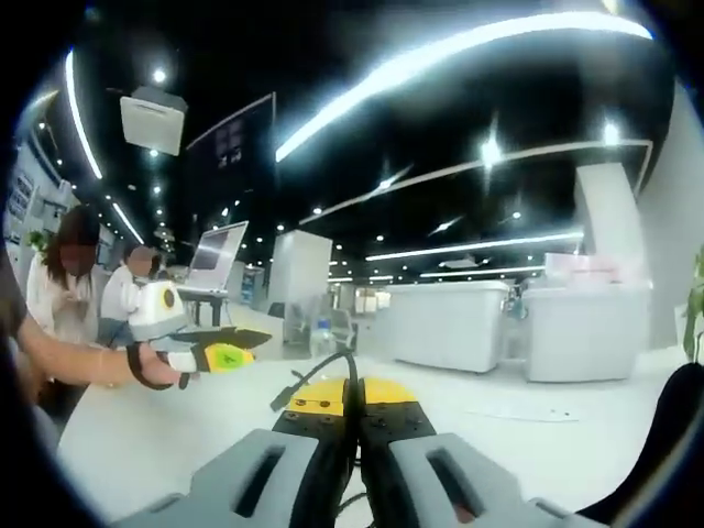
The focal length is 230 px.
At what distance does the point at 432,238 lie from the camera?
4.898m

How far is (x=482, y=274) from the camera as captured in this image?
4.862 metres

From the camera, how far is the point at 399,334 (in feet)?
2.583

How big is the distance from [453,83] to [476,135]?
29.76 inches

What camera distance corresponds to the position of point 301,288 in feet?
15.774

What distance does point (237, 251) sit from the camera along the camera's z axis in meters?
0.668

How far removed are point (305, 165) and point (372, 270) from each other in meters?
2.965

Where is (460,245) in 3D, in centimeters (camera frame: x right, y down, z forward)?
(207.9, -40.0, 461.6)

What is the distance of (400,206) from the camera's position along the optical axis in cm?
412.1

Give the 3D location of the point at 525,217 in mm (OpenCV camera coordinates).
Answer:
(2928, -854, 3375)

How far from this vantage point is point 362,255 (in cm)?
547.0

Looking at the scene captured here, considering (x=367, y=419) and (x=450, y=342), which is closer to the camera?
(x=367, y=419)

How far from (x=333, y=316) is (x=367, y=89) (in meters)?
3.075

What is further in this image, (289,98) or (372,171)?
(372,171)

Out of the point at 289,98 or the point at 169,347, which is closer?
the point at 169,347

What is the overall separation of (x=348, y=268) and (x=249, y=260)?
248.1 cm

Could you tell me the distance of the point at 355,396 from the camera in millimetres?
94

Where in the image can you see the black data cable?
(290, 391)
